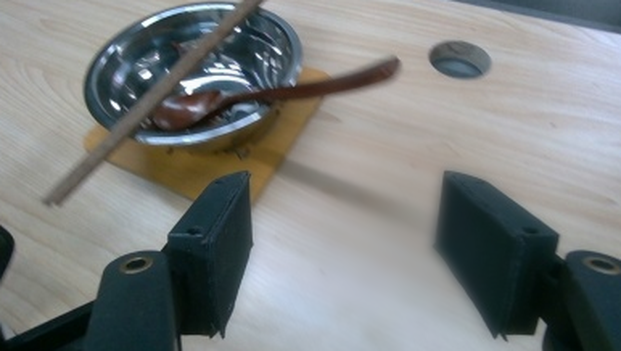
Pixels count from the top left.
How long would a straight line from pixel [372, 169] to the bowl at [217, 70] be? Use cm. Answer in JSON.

{"result_cm": 14.1}

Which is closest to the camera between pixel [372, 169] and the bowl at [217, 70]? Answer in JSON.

{"result": "pixel [372, 169]"}

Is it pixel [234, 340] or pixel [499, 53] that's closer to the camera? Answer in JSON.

{"result": "pixel [234, 340]"}

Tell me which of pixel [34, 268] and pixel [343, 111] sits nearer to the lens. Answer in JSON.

{"result": "pixel [34, 268]"}

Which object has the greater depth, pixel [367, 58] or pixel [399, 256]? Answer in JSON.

{"result": "pixel [367, 58]"}

